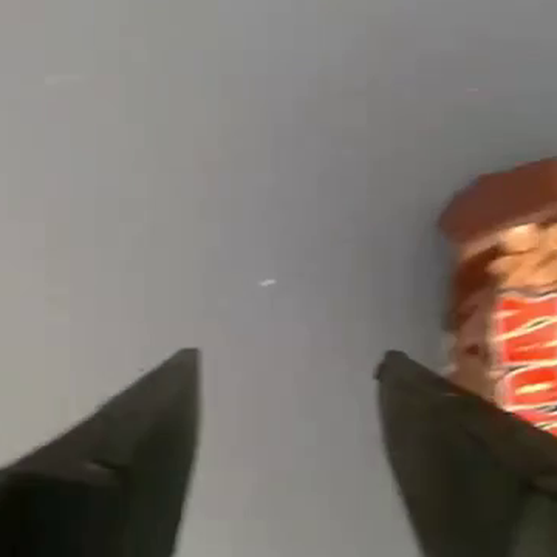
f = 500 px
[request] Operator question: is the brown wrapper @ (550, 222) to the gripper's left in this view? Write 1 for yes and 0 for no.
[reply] 0
